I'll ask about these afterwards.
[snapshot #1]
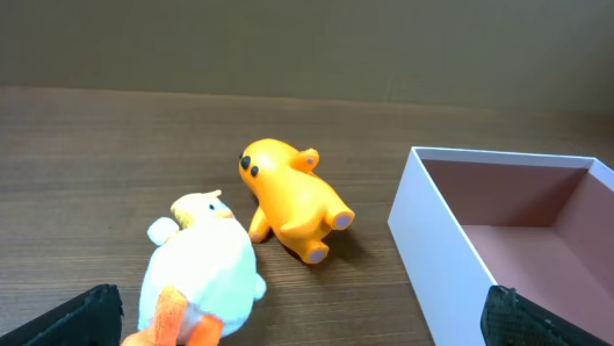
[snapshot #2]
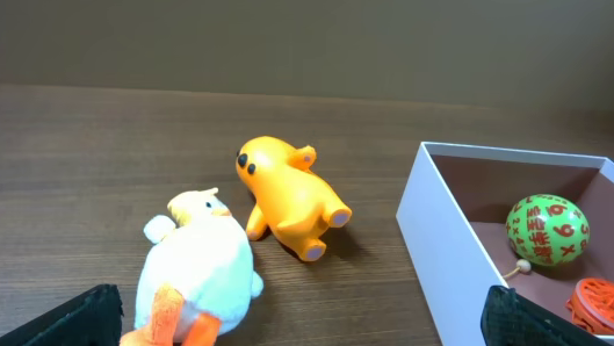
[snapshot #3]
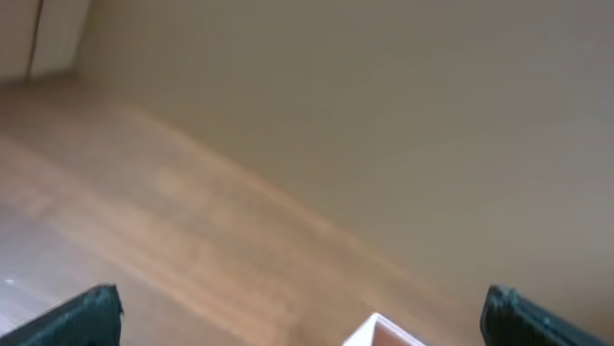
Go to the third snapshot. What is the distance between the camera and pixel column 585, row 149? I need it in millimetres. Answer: 682
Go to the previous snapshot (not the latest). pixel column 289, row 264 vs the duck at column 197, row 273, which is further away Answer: pixel column 289, row 264
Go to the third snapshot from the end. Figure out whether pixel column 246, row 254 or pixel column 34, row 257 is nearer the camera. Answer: pixel column 246, row 254
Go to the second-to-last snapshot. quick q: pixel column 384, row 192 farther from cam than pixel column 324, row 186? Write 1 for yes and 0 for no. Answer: 1
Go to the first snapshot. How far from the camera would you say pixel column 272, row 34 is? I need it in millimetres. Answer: 560
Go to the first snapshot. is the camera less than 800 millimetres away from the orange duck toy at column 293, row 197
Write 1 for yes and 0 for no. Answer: 1
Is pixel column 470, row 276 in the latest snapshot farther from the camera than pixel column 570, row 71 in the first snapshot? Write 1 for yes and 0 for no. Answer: 1
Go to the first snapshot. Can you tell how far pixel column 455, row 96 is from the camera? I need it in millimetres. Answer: 674
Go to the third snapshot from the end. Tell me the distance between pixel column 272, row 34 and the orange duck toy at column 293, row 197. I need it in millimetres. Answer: 335
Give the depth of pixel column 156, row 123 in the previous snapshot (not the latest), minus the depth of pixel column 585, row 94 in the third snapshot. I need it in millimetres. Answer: -146
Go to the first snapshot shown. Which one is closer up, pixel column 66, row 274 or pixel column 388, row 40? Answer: pixel column 66, row 274
